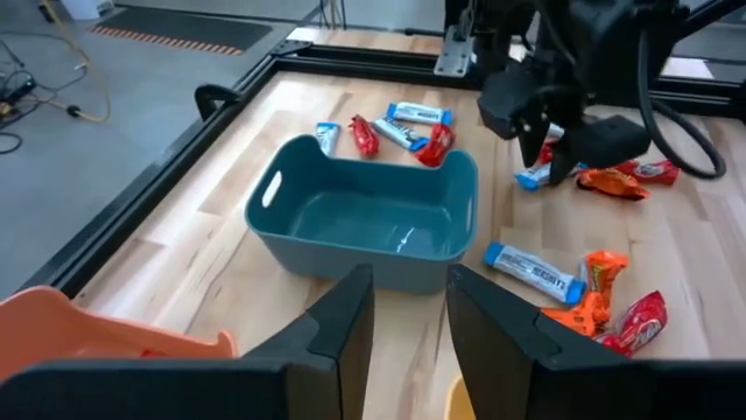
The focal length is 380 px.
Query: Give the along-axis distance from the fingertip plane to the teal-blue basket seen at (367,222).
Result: 11.7 inches
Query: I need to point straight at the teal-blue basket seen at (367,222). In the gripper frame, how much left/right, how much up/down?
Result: 0.8 inches to the left, 3.8 inches down
